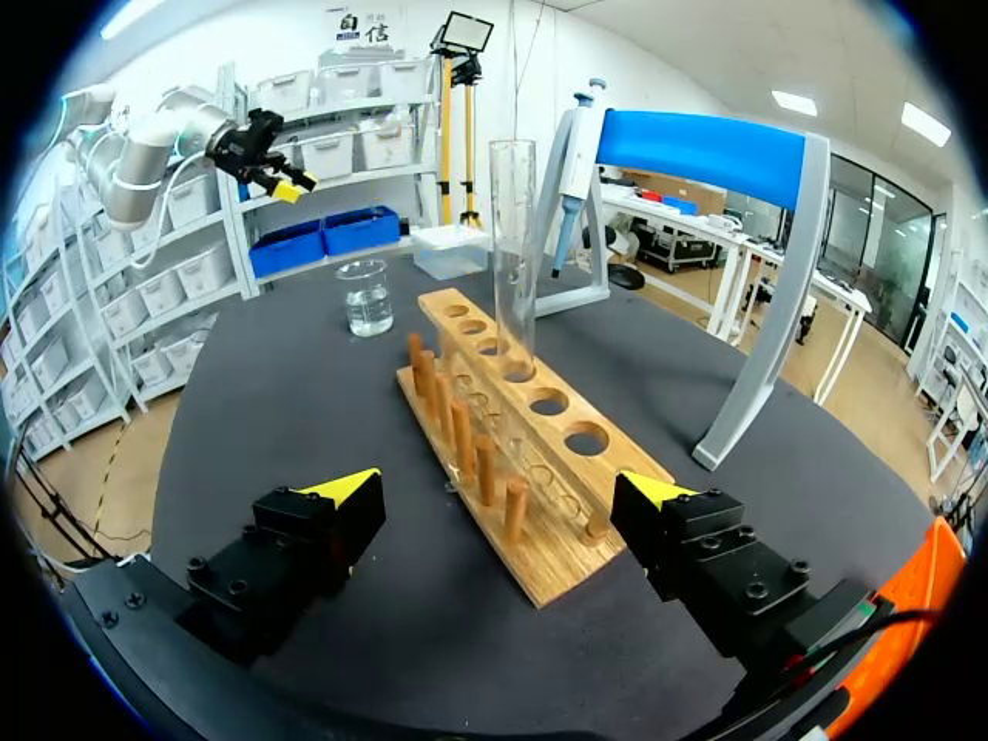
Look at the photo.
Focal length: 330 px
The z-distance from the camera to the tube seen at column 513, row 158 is 11 cm.
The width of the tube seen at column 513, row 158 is 2 cm.
